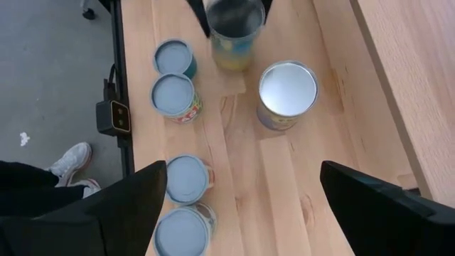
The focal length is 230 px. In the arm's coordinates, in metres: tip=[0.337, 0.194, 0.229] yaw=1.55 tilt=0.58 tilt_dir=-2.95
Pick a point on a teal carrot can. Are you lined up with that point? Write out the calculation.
Teal carrot can: pixel (236, 16)
Spot straight below the gripper: (254, 175)
Error right in the picture ~ -0.015 m
Error up in the picture ~ 0.176 m
Picture right, in the arm's axes = (cos(yaw), sin(yaw)) = (cos(1.55), sin(1.55)) = (0.021, 1.000)
Picture up, in the arm's axes = (-sin(yaw), cos(yaw)) = (-1.000, 0.021)
Move = error right * picture right + error up * picture up = -0.015 * (0.021, 1.000) + 0.176 * (-1.000, 0.021) = (-0.176, -0.011) m
Goal = tip + move = (0.337, 0.194) + (-0.176, -0.011) = (0.161, 0.183) m
Distance to move = sqrt((-0.176)**2 + (-0.011)**2) = 0.176 m
Lined up (within 0.02 m)? 0.176 >= 0.02, so no
